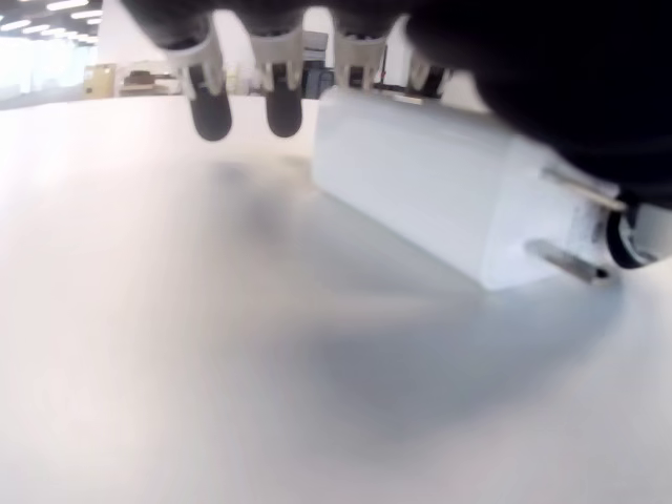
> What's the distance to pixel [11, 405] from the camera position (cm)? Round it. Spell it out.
four centimetres
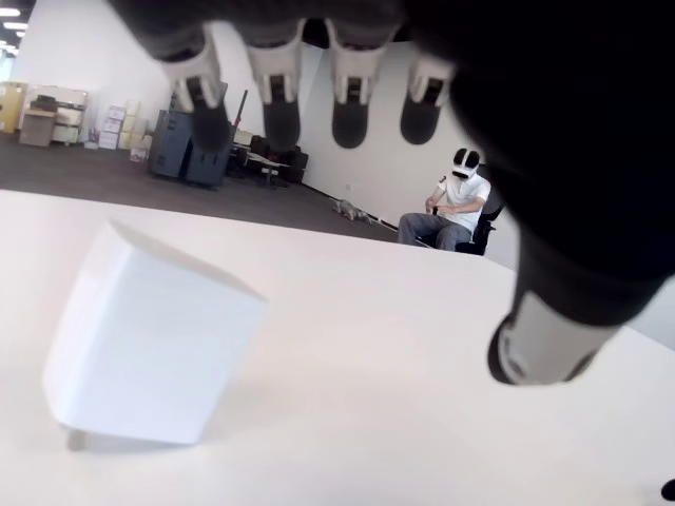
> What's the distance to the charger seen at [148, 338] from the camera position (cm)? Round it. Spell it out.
eleven centimetres
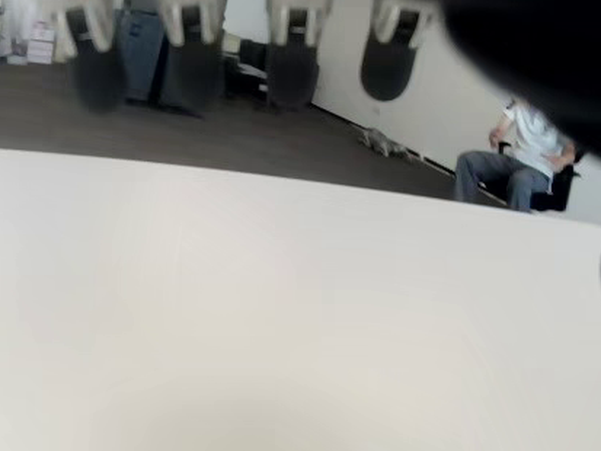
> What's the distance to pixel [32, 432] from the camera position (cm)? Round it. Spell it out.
eighteen centimetres
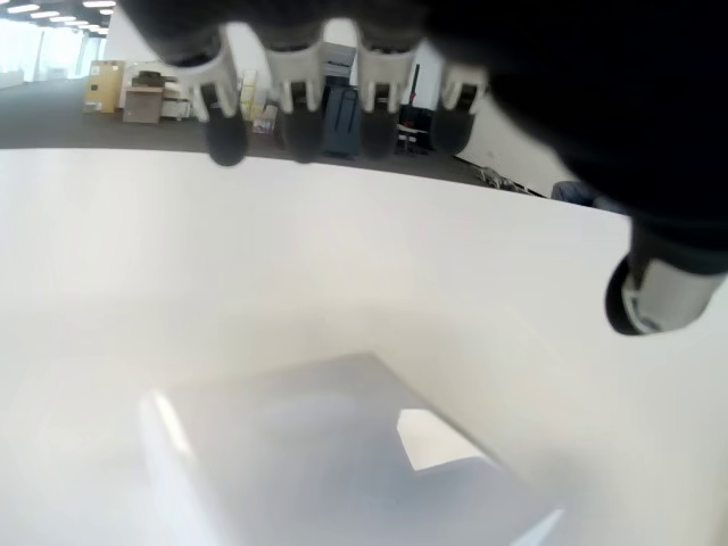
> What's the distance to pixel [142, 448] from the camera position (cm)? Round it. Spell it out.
ten centimetres
